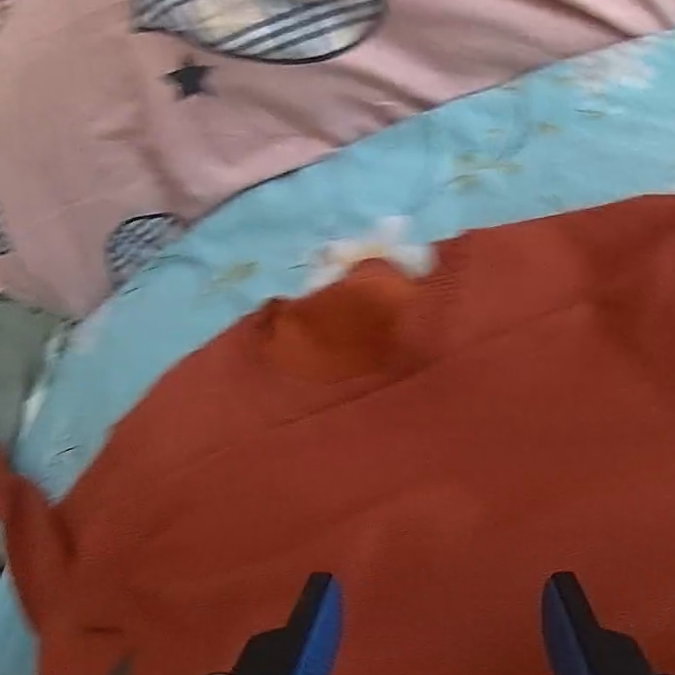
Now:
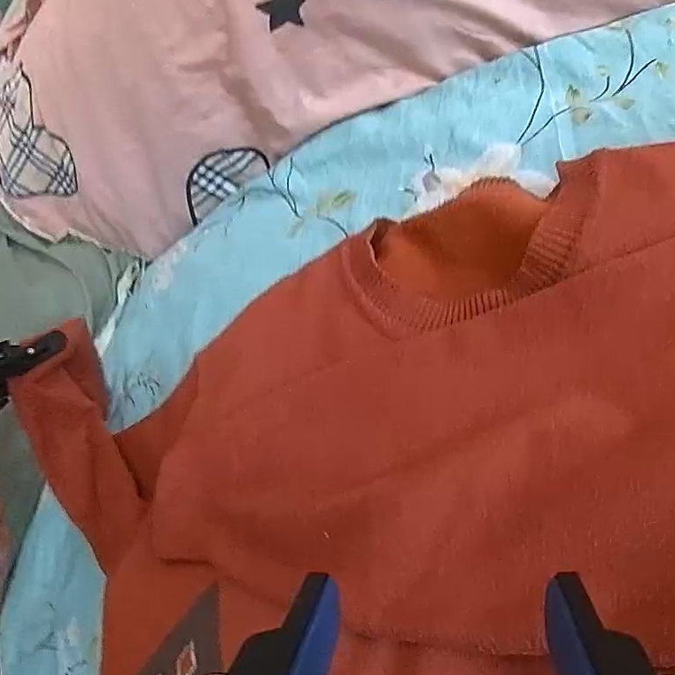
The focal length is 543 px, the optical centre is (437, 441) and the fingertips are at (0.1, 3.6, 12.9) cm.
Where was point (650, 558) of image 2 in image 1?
[504, 649]
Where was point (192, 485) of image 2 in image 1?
[111, 555]
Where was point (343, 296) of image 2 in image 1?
[237, 376]
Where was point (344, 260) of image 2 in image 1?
[239, 340]
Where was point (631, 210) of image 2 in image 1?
[500, 289]
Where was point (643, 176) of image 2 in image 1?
[511, 255]
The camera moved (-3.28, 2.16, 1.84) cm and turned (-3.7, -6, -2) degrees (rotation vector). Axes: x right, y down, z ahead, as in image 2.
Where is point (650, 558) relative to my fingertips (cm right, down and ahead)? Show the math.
In image 1: (504, 649)
Lens distortion: too large to triangulate
Estimated depth ≈ 16.4 cm
Right of the camera ≈ 6.9 cm
Down from the camera ≈ 3.8 cm
From the fingertips = (right, down, depth) - fingertips = (6.9, 3.8, 16.4) - (0.1, 3.6, 12.9) = (6.8, 0.2, 3.5) cm
Would closing now pinch that exact spot? no
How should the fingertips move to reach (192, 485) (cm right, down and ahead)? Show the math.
In image 1: (111, 555)
Lens distortion: too large to triangulate
Estimated depth ≈ 29.2 cm
Right of the camera ≈ -14.2 cm
Down from the camera ≈ 2.6 cm
From the fingertips = (right, down, depth) - fingertips = (-14.2, 2.6, 29.2) - (0.1, 3.6, 12.9) = (-14.3, -1.0, 16.3) cm
Would closing now pinch that exact spot? no
